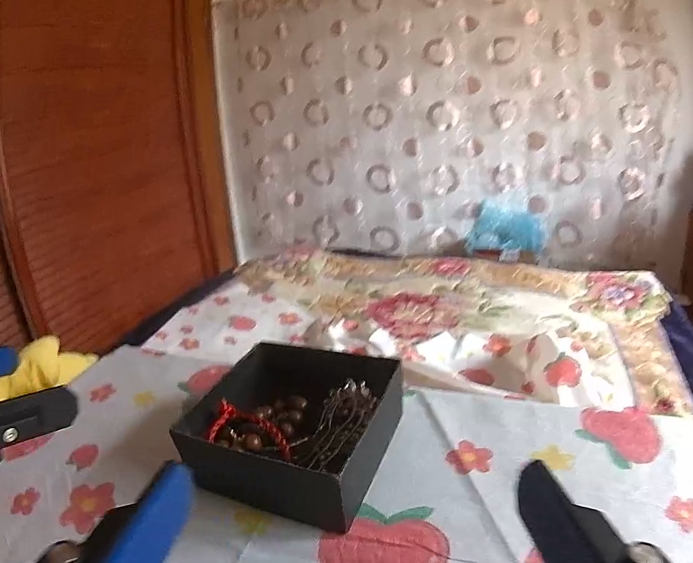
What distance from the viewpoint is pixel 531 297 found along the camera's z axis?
1164mm

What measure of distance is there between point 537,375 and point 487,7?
1761 millimetres

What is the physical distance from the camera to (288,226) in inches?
92.27

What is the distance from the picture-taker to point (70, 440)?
12.75 inches

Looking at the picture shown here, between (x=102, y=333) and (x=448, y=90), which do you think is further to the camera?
(x=448, y=90)

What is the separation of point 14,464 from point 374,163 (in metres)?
1.989

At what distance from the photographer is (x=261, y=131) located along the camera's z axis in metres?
2.188

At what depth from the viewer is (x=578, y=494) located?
22.9cm

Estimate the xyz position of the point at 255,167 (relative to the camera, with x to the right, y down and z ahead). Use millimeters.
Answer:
(-506, -649, 2276)

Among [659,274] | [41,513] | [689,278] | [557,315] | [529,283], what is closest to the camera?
[41,513]

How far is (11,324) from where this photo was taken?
73.7cm

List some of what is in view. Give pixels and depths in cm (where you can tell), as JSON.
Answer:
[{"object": "beads", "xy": [281, 416]}, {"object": "wooden wardrobe", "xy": [81, 129], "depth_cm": 87.9}]

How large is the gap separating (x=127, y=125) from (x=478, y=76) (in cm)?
151.3

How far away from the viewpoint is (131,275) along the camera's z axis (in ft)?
3.598

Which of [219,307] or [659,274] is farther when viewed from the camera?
[659,274]

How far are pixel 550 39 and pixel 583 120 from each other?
1.366 feet

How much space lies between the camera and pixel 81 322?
91.9 centimetres

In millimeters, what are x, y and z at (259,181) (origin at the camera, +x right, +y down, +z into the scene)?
(-481, -572, 2298)
